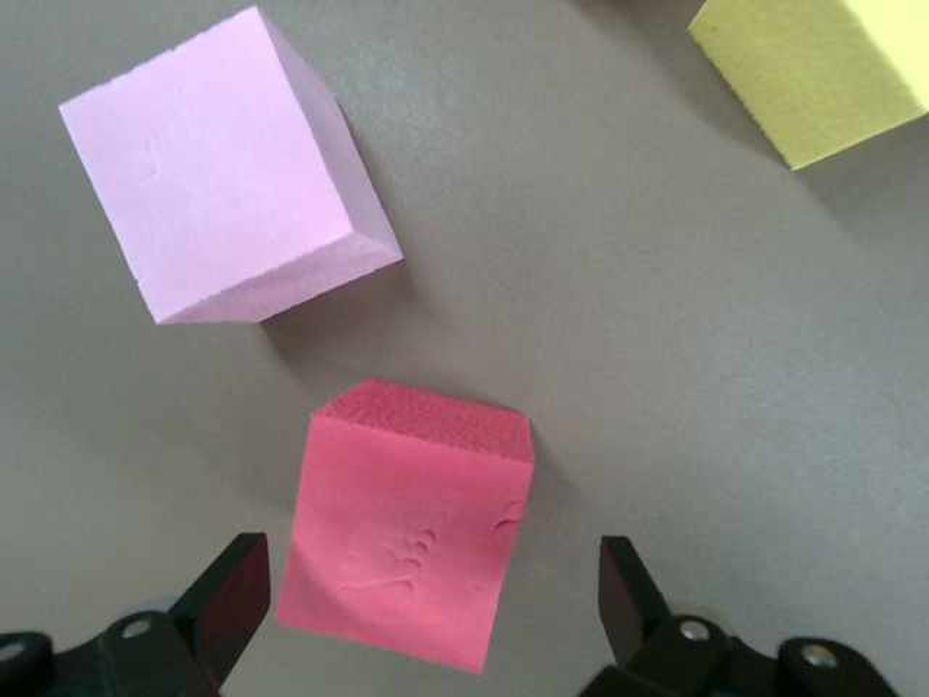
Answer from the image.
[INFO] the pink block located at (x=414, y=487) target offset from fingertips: left: 4 millimeters, up: 29 millimeters, back: 14 millimeters
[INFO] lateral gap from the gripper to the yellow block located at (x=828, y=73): right: 107 millimeters
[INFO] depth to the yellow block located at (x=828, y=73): 150 millimeters
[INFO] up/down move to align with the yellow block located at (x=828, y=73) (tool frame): up: 139 millimeters
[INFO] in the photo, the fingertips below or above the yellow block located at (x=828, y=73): below
